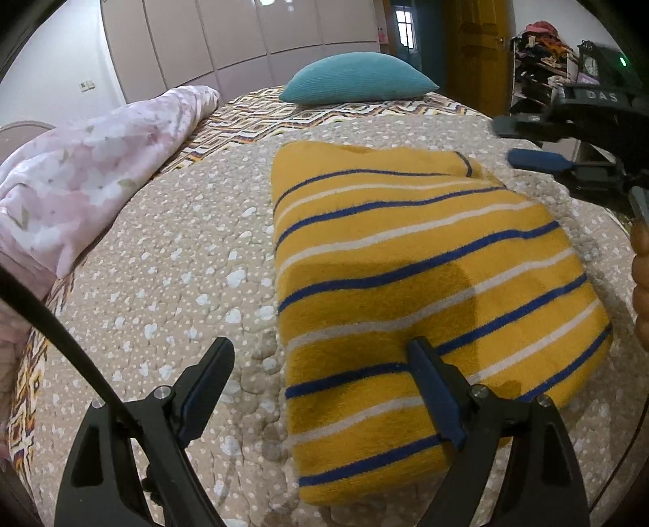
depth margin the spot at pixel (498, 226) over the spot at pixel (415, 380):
26 mm
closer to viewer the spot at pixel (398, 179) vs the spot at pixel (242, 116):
the spot at pixel (398, 179)
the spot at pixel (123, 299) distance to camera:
217 mm
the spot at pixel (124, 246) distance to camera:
288 mm
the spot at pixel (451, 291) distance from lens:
106 mm
